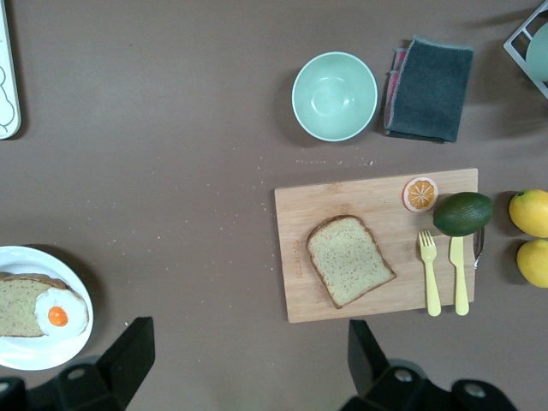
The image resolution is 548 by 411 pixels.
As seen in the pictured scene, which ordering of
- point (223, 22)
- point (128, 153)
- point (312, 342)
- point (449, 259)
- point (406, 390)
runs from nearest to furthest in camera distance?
1. point (406, 390)
2. point (223, 22)
3. point (128, 153)
4. point (449, 259)
5. point (312, 342)

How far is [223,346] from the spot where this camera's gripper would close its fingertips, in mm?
481

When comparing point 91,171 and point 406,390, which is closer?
point 406,390

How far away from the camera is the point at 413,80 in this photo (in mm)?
481

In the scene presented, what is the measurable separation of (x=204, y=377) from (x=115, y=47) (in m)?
0.575

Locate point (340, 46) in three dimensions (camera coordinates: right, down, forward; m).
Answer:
(0.096, -0.240, 0.493)

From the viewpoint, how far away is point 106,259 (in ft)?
1.823

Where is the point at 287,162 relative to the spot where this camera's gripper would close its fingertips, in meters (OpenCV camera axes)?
(0.029, -0.131, 0.365)

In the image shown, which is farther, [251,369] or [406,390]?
[251,369]

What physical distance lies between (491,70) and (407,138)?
0.161 m

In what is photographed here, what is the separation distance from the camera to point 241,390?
0.618 metres

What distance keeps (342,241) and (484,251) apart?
0.845ft

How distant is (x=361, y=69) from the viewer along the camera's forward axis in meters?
0.457

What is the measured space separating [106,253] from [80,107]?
23.6 cm

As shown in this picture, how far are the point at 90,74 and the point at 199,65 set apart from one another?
0.543 feet

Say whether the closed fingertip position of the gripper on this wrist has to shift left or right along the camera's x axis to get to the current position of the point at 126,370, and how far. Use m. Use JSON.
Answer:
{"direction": "left", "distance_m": 0.045}

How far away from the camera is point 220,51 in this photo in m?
0.491

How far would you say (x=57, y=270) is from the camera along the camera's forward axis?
1.728 ft

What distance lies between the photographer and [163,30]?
0.483 metres

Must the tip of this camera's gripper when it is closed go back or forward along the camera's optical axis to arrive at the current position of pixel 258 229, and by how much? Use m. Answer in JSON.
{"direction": "forward", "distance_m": 0.387}

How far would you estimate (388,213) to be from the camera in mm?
539

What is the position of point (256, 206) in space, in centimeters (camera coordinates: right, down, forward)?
(-3.2, 0.0, 54.3)

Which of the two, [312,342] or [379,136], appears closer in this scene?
[379,136]

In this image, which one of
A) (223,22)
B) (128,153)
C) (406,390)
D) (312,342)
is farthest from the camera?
(312,342)

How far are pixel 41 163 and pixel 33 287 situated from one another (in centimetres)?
20.3

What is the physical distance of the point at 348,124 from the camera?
0.488 meters

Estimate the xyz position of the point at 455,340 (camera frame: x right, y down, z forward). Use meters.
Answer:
(0.329, 0.246, 0.604)
